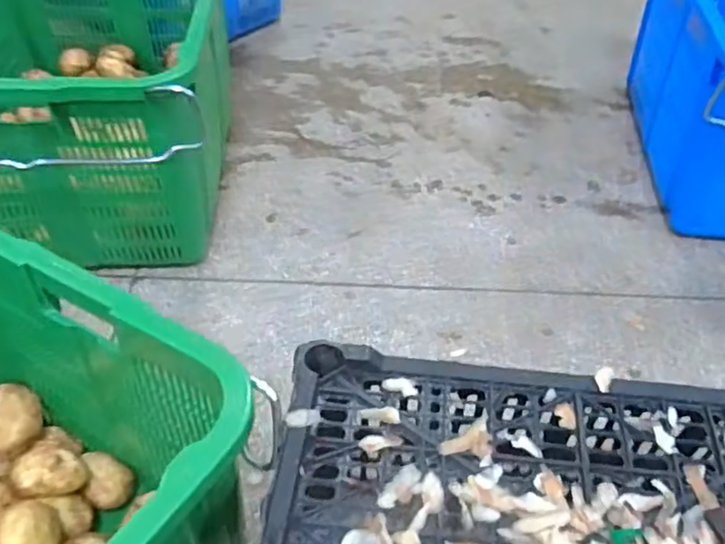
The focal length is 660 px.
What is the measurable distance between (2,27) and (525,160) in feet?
3.418

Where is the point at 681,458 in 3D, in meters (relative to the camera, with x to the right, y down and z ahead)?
(0.298, 0.174, 0.578)

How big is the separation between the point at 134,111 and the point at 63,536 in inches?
21.97

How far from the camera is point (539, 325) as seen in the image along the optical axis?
1061mm

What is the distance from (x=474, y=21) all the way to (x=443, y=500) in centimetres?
150.5

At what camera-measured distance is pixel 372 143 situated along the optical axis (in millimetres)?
1426

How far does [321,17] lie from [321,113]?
1.444 feet

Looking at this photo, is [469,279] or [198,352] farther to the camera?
[469,279]

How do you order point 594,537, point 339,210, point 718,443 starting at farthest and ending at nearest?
1. point 339,210
2. point 718,443
3. point 594,537

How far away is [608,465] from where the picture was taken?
0.592m

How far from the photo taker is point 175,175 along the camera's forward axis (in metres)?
1.026

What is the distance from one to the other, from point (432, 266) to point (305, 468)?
2.092 ft

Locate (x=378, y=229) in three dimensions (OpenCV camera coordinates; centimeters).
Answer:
(3.5, -7.3, 123.1)

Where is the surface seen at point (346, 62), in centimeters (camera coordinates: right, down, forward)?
(-3.2, -50.0, 166.7)

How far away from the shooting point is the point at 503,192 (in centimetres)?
129.7

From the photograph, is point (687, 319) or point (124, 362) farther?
point (687, 319)

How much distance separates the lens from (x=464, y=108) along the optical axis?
4.953ft

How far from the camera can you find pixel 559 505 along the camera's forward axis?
545 mm

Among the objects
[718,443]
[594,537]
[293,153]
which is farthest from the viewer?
[293,153]

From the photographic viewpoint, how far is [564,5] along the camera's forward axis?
6.186ft

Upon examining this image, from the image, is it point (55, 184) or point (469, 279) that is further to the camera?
point (469, 279)

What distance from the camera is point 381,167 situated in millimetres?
1364

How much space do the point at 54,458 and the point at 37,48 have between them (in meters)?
1.052
